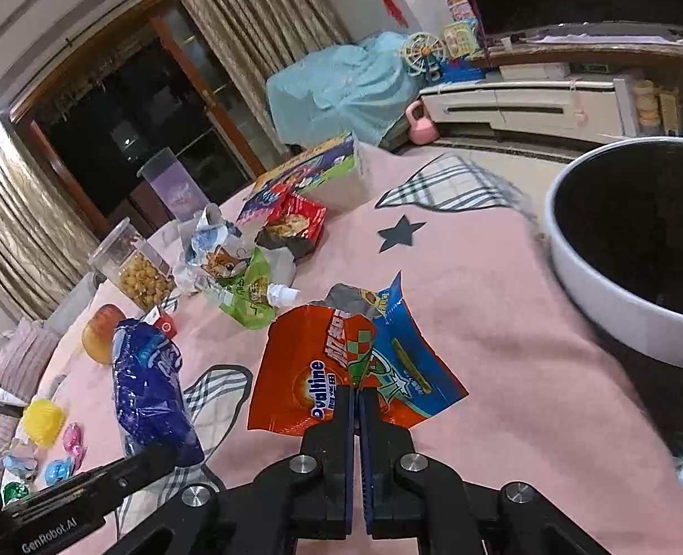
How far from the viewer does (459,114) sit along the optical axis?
61.78 inches

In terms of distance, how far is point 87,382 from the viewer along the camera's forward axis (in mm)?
461

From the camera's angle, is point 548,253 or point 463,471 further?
point 548,253

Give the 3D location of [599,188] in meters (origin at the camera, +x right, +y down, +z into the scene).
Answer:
(0.198, -0.074, 0.206)

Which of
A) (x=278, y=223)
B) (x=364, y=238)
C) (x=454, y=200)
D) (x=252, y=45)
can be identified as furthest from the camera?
(x=252, y=45)

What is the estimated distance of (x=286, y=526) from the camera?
5.6 cm

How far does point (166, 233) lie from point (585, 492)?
2.24 m

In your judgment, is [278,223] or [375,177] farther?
[375,177]

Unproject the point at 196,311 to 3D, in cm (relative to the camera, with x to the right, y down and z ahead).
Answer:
(-18.3, 4.0, 40.6)

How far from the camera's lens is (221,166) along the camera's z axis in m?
3.56

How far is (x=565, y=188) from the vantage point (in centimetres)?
19.8

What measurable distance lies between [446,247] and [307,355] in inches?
6.37

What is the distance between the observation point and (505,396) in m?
0.14

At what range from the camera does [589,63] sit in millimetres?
833

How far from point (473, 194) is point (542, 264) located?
0.402 feet

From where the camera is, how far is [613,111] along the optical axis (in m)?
0.81

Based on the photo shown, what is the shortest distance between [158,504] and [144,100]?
3679mm

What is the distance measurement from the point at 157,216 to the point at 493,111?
3.47 metres

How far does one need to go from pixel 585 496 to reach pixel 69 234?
9.682ft

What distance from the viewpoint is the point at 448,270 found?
9.14 inches

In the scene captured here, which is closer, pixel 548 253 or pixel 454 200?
pixel 548 253

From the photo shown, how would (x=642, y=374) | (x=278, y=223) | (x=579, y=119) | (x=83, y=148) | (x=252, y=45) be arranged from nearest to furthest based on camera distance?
(x=642, y=374) < (x=278, y=223) < (x=579, y=119) < (x=252, y=45) < (x=83, y=148)

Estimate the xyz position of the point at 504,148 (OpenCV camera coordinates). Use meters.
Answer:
(0.752, -0.618, 1.407)
